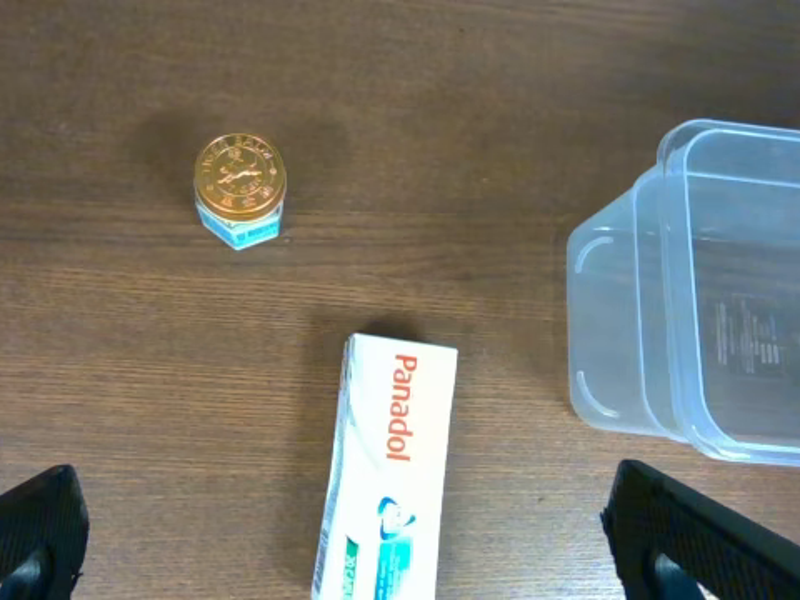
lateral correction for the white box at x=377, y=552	Right.
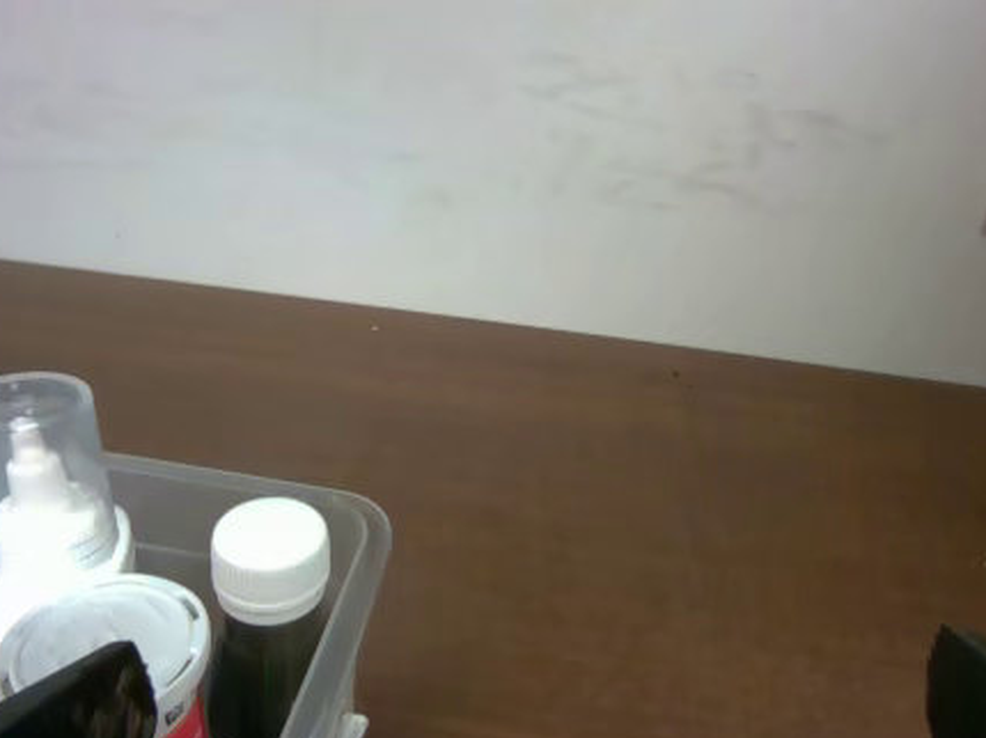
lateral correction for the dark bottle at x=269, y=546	Left.
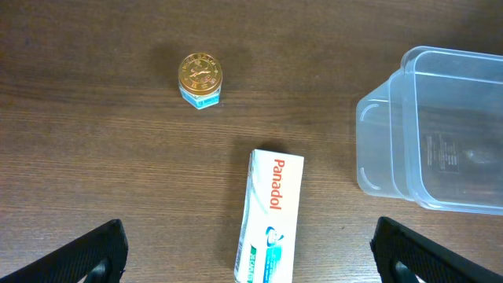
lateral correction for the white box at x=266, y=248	Right.
